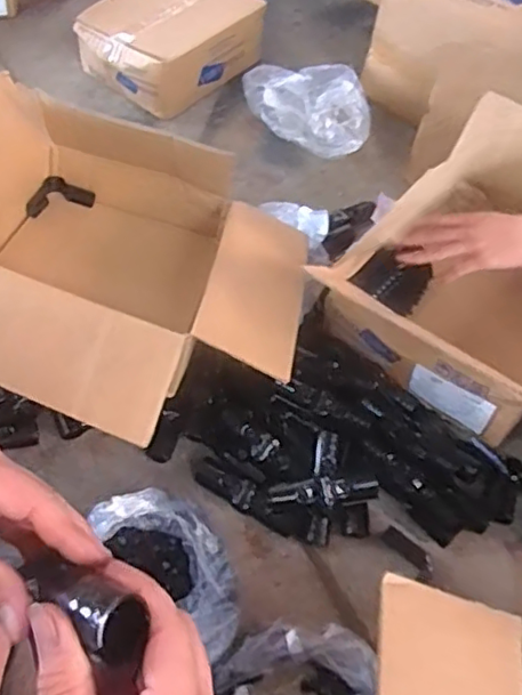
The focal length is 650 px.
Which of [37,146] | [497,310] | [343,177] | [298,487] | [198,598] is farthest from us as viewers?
[343,177]

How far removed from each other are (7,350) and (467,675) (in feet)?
1.84

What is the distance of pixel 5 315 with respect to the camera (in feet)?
2.53

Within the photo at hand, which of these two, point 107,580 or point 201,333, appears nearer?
point 107,580

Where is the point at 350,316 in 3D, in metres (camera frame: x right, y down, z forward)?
(0.115, -0.050, 0.921)

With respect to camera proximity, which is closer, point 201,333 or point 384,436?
point 201,333

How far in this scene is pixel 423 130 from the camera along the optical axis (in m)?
1.18

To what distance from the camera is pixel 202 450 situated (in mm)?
887

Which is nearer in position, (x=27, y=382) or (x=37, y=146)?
(x=27, y=382)

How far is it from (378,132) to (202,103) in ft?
1.16

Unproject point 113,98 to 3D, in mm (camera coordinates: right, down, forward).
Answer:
(-303, -517, 1253)

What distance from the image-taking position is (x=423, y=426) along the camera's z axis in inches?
35.77

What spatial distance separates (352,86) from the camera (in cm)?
117.8

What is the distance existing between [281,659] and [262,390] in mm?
296

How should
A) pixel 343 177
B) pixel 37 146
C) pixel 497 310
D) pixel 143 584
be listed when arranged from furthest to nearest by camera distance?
pixel 343 177, pixel 497 310, pixel 37 146, pixel 143 584

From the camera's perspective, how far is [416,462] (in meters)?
0.88

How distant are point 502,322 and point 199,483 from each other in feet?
1.72

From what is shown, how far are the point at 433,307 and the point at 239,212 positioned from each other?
358 millimetres

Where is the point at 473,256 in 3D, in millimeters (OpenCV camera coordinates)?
(268, -127, 890)

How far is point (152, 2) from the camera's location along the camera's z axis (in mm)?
1217

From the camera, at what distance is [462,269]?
901 mm

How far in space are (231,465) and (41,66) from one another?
3.127 ft

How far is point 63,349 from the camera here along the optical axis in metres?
0.78
